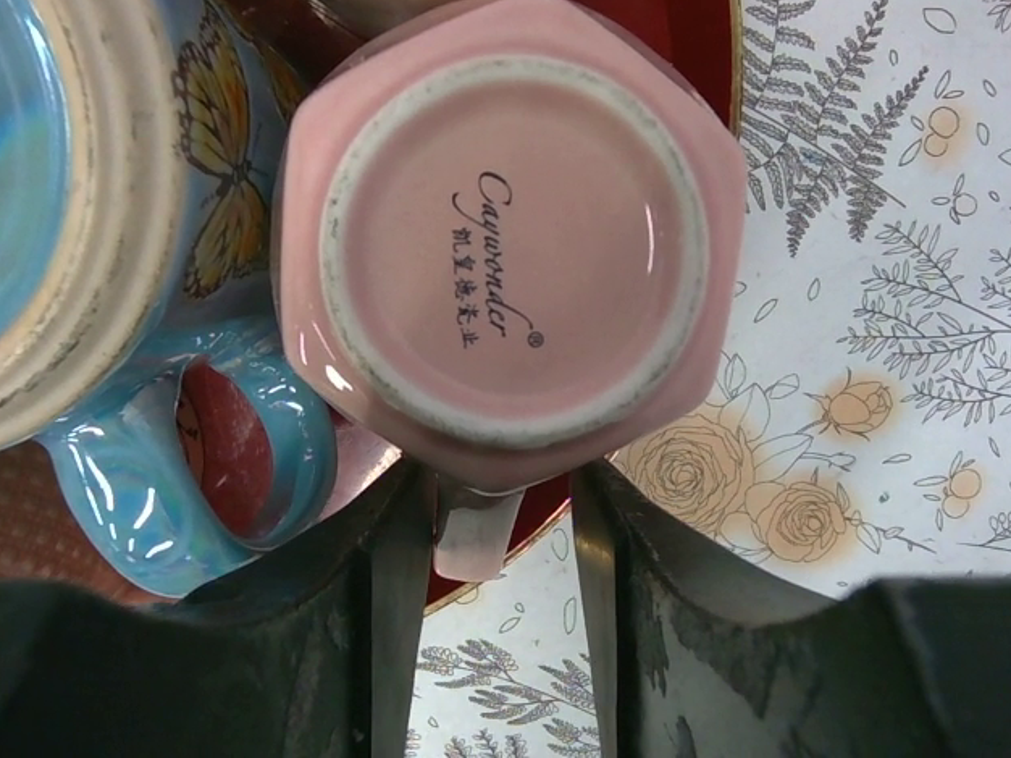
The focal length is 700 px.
Query: Let's figure out how wide the pink faceted mug at (511, 201) is.
Result: 6.4 cm
Query: So how far is the blue mug at (49, 118) from the pink faceted mug at (511, 201)?
Result: 5.3 cm
Query: How much distance separates the camera from the blue mug at (49, 118)?
Result: 7.7 cm
